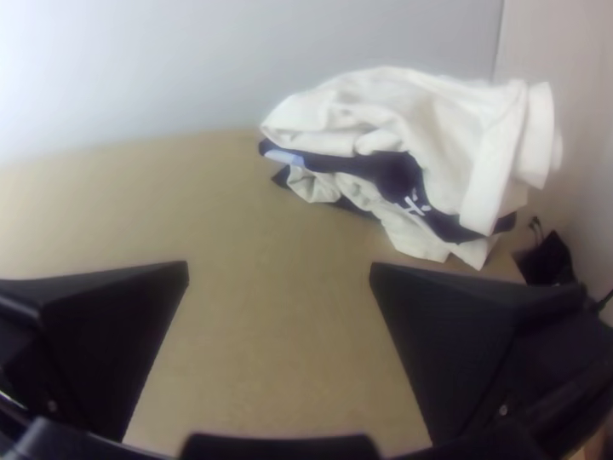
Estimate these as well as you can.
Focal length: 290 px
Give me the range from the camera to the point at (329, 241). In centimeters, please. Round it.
About 31 cm.
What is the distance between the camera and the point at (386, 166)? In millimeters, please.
Maybe 258 mm.
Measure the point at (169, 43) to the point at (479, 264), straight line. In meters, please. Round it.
About 0.62 m apart.
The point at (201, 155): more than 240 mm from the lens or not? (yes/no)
yes
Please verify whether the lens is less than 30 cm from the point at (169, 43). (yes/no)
no
